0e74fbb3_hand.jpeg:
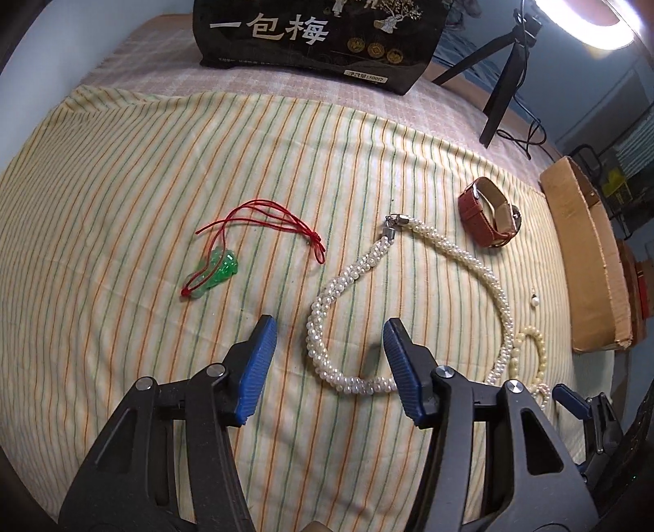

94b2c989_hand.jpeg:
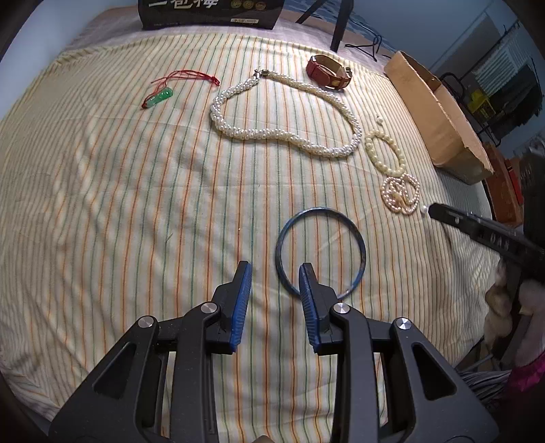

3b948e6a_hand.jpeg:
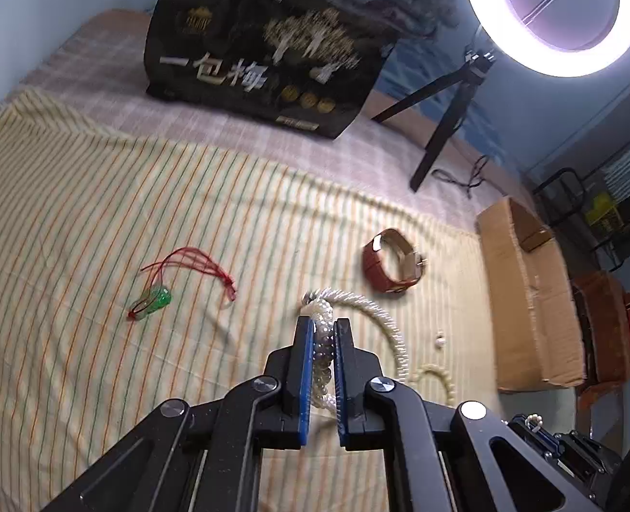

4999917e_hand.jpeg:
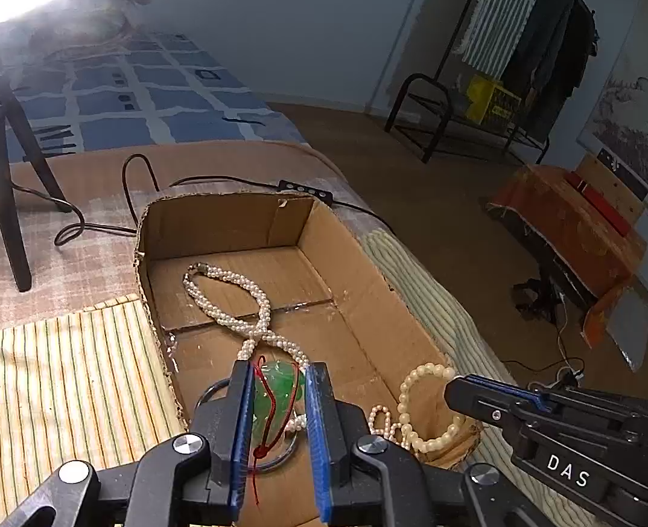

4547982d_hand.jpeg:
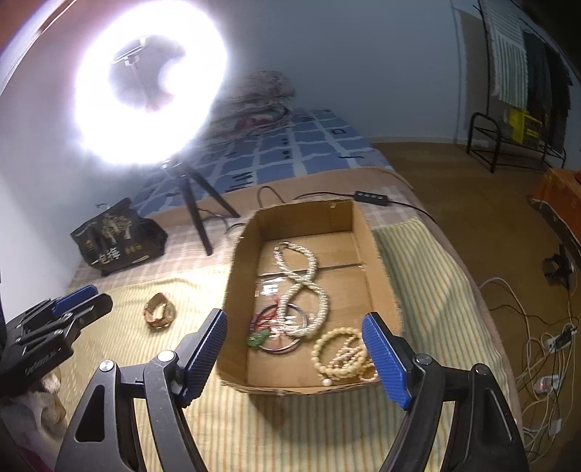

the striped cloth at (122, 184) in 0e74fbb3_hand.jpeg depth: 11.6 cm.
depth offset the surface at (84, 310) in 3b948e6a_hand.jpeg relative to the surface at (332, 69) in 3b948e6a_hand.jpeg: -10.5 cm.
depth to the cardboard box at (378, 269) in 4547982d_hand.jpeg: 24.6 cm.
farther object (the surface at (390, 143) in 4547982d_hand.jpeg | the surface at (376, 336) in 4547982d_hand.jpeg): The surface at (390, 143) in 4547982d_hand.jpeg.
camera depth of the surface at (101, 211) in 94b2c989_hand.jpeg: 11.0 cm.
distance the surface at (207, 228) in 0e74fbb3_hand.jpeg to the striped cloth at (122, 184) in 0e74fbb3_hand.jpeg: 7.4 cm.
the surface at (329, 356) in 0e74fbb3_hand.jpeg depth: 11.9 cm.
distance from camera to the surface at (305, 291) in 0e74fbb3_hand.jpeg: 12.7 cm.
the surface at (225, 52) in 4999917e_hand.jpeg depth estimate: 142.7 cm.
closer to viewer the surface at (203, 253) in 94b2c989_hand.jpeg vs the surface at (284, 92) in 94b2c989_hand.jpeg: The surface at (203, 253) in 94b2c989_hand.jpeg.
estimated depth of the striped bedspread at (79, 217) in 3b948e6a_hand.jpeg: 17.0 cm.
